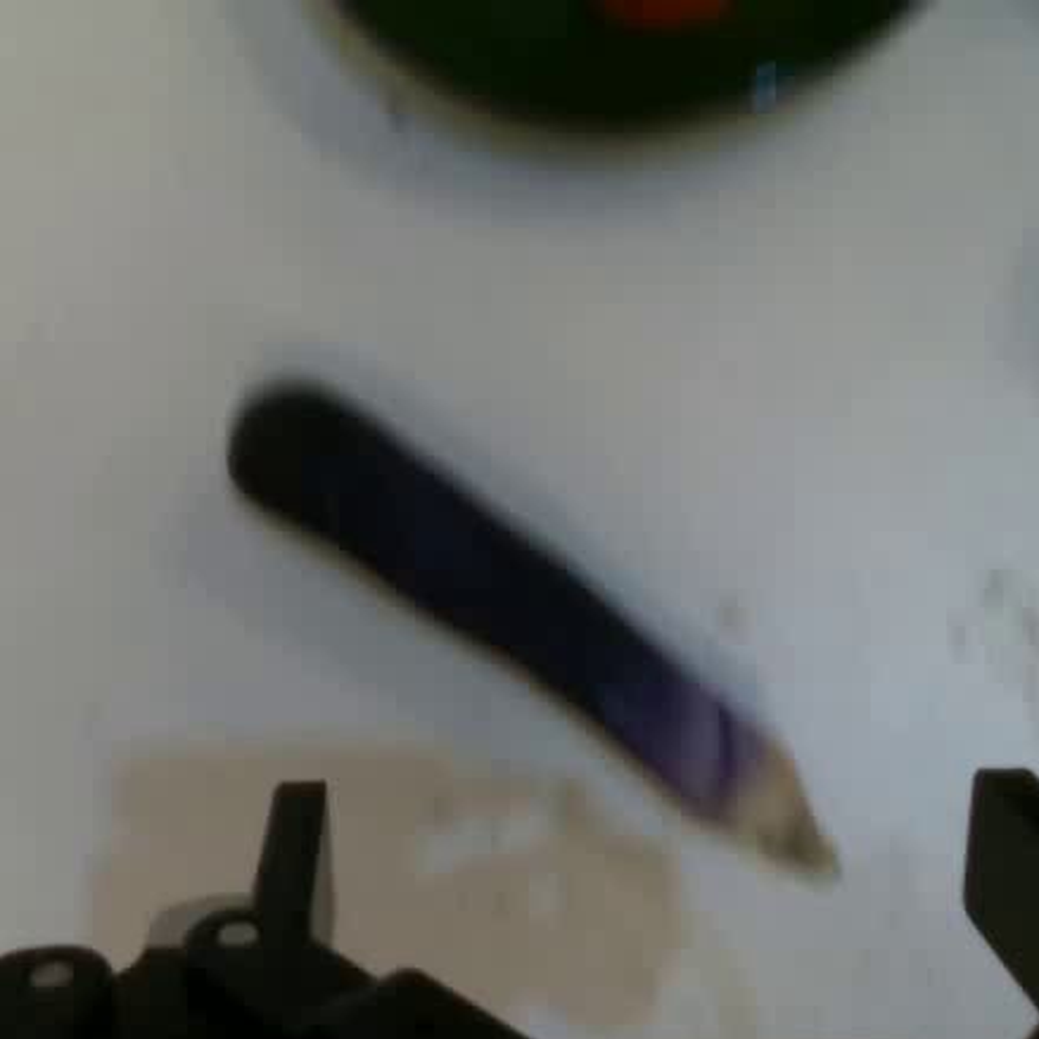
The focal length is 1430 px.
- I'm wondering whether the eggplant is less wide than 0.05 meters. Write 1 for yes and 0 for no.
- 1
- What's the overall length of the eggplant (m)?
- 0.202 meters
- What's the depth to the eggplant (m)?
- 0.396 meters
